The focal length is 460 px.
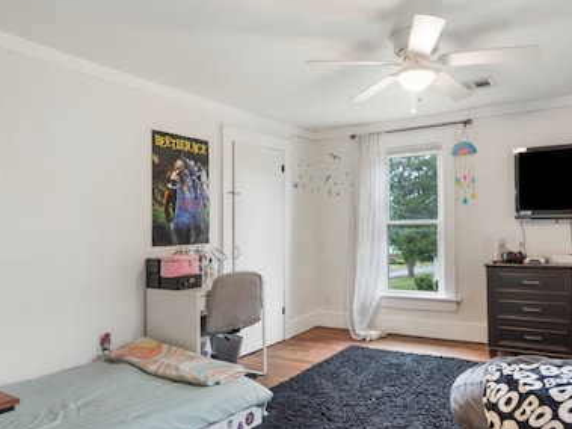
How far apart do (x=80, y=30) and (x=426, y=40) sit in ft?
6.51

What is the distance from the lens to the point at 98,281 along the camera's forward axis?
3.39 m

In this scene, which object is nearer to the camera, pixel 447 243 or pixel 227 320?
pixel 227 320

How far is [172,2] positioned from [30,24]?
91cm

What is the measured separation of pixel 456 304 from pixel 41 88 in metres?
4.00

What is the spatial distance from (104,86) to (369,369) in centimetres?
297

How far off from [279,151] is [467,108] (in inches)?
78.4

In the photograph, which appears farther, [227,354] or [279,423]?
[227,354]

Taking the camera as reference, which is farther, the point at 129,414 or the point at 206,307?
the point at 206,307

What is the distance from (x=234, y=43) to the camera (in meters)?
2.91

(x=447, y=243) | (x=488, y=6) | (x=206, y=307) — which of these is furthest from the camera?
(x=447, y=243)

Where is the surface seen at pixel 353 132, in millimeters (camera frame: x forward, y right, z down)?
(5209, 795, -943)

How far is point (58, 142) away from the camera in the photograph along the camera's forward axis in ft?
10.4

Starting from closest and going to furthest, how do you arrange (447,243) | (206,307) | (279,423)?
(279,423)
(206,307)
(447,243)

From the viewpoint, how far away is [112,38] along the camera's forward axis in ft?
9.56

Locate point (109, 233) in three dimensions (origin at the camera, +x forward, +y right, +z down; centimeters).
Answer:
(346, -125, 14)

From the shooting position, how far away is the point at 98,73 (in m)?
3.38

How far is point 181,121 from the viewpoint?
3992 mm

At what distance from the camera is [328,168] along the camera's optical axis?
5.50 m

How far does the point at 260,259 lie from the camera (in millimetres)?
4710

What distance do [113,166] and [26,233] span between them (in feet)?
2.47

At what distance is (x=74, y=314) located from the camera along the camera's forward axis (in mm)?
3251

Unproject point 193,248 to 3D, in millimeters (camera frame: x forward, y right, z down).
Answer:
(4049, -770, 291)
